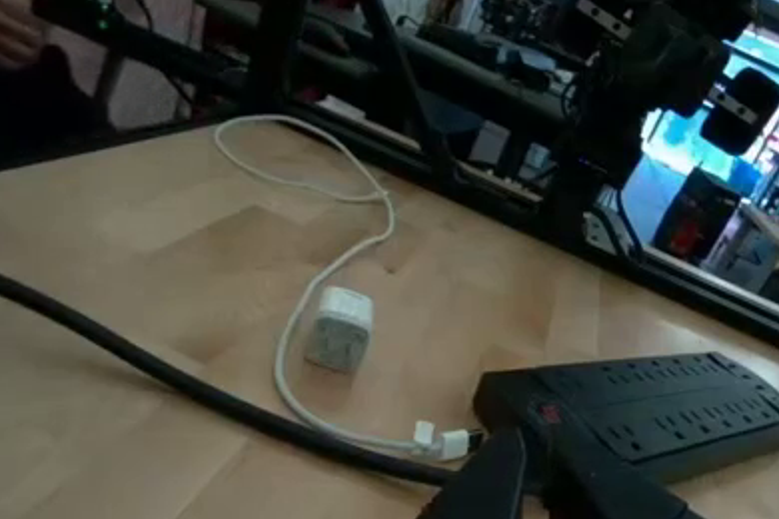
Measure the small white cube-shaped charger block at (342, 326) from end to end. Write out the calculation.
Real size ≈ 4.6 cm
Endpoints: (330, 368), (353, 292)
Size in the image = √((353 − 330)² + (368 − 292)²) = 79 px
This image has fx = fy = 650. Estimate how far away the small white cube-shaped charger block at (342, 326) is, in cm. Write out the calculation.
Distance = focal length × real size ÷ size in the image = 650 × 4.6 ÷ 79 = 37.8 cm
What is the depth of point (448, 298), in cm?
50.1
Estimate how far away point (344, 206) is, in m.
0.572
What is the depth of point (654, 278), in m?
0.700
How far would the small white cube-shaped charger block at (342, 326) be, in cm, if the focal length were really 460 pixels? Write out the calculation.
Distance = focal length × real size ÷ size in the image = 460 × 4.6 ÷ 79 = 26.8 cm
